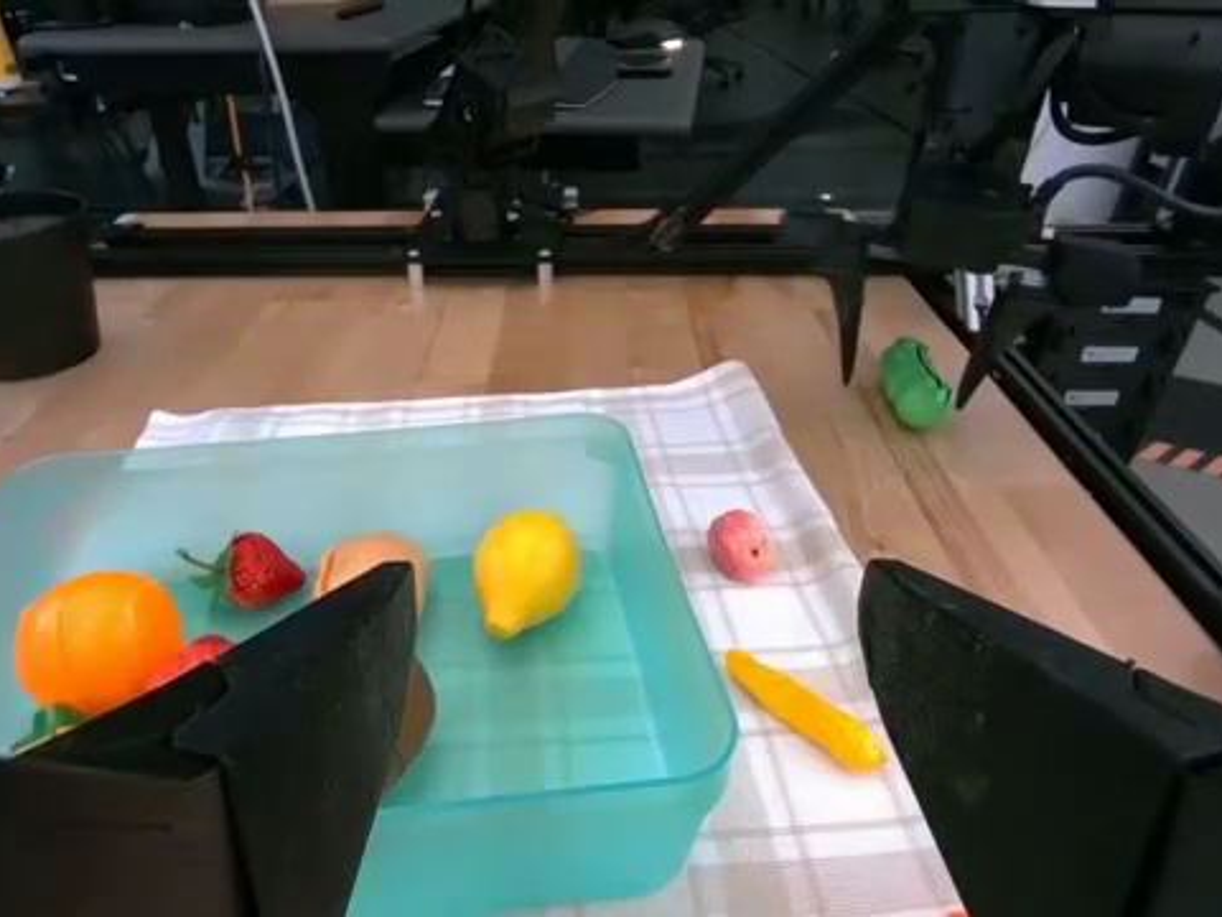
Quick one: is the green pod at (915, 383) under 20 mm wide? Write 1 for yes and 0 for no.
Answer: 0
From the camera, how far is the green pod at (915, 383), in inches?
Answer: Its depth is about 18.8 in.
